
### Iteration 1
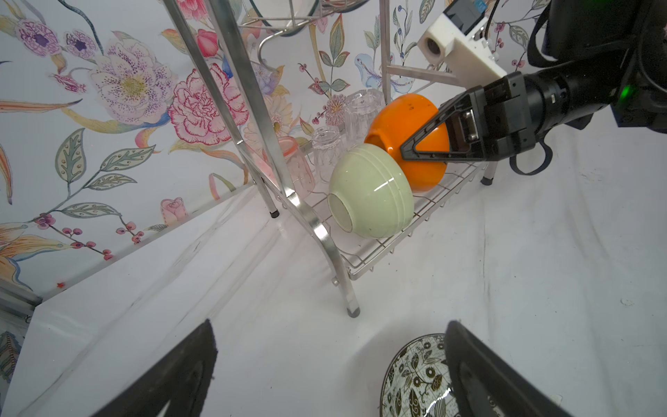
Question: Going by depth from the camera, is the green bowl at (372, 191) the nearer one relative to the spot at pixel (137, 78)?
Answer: yes

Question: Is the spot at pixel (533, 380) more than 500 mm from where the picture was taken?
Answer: no

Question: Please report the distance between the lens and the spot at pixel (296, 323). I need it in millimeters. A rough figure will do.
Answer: 302 mm

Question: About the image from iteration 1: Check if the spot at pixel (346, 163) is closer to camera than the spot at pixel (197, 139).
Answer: yes


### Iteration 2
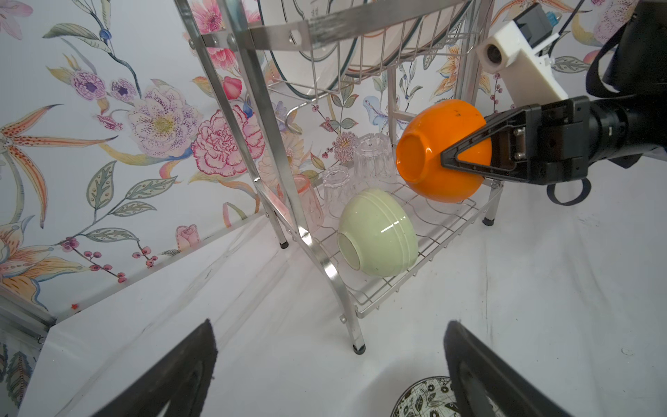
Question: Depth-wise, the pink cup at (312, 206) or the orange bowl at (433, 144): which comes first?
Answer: the orange bowl

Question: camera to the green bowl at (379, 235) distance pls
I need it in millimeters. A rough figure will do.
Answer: 270 mm


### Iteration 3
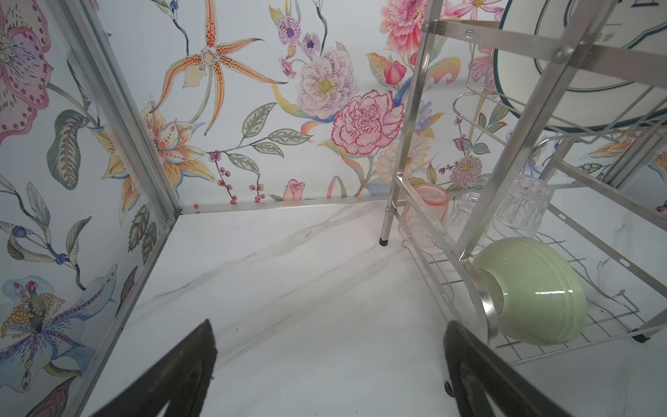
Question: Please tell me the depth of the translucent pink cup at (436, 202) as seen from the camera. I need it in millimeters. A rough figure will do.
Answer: 360 mm

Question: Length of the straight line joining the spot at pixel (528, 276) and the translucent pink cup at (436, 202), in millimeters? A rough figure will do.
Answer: 143 mm


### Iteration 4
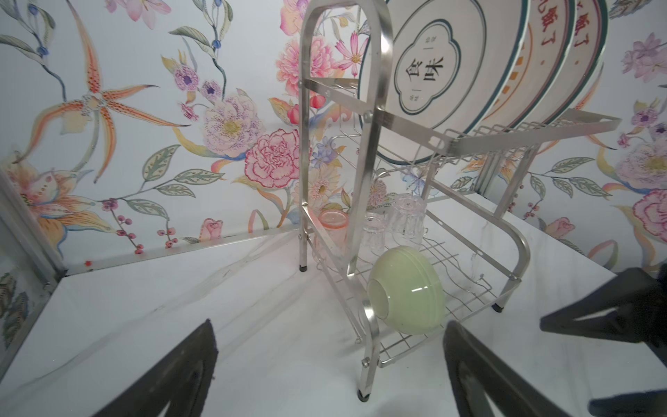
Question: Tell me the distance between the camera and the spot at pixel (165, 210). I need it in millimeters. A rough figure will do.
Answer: 490 mm

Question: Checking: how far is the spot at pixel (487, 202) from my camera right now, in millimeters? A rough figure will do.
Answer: 799 mm

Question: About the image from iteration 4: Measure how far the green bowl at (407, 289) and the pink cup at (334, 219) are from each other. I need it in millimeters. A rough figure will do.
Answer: 168 mm


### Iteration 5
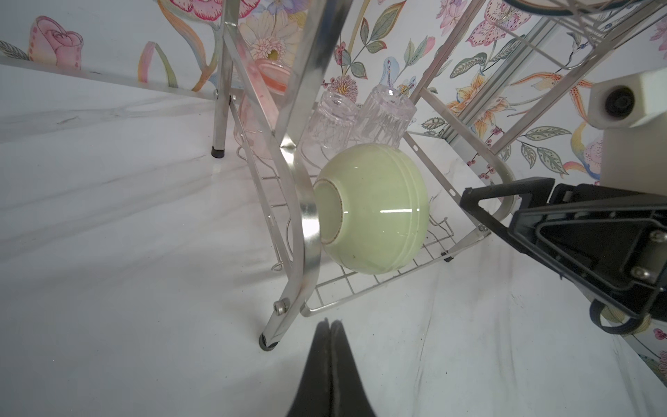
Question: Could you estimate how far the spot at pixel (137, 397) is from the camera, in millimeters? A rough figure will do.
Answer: 158 mm

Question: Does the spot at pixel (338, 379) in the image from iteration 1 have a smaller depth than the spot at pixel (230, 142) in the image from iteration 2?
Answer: yes

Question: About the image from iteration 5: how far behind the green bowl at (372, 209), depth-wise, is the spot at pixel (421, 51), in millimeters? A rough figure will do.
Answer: 383 mm

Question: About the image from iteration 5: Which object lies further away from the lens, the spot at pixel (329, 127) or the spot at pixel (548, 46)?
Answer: the spot at pixel (548, 46)

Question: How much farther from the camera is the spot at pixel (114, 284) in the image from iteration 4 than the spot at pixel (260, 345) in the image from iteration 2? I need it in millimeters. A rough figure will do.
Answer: 87 mm

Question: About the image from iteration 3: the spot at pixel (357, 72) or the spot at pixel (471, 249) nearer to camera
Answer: the spot at pixel (471, 249)

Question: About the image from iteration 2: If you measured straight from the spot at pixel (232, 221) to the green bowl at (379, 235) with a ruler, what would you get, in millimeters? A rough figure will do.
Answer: 423 mm

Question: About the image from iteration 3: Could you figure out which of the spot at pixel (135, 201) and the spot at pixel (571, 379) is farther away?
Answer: the spot at pixel (135, 201)

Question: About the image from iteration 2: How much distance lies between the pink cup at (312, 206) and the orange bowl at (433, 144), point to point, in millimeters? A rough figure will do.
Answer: 218 mm

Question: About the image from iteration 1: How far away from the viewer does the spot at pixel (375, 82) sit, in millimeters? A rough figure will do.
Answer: 671 mm

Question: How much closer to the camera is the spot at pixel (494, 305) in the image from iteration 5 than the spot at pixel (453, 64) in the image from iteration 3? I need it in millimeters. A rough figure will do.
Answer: 98 mm

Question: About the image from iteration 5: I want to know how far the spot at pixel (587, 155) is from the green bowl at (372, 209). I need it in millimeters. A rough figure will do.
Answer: 713 mm

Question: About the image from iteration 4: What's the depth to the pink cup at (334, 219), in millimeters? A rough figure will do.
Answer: 418 mm

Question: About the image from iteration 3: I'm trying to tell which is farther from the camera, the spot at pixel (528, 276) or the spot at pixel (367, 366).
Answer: the spot at pixel (367, 366)

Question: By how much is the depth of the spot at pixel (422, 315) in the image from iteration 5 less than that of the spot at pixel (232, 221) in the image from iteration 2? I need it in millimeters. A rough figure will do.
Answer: 274 mm

